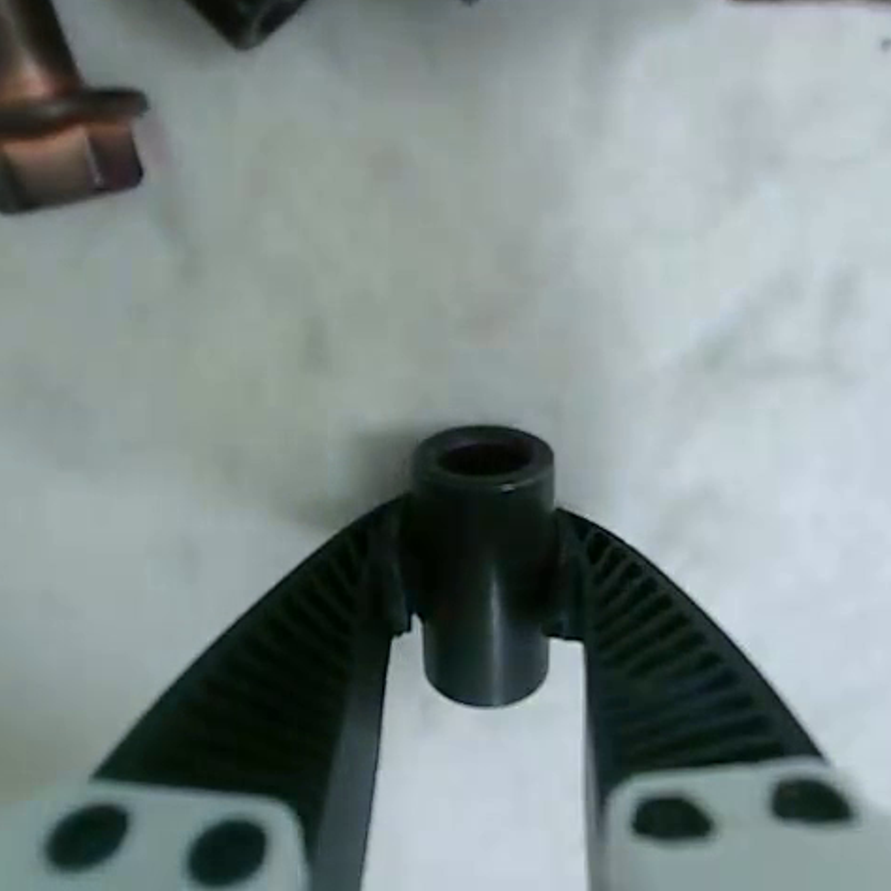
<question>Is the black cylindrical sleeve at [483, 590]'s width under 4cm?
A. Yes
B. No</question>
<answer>A. Yes</answer>
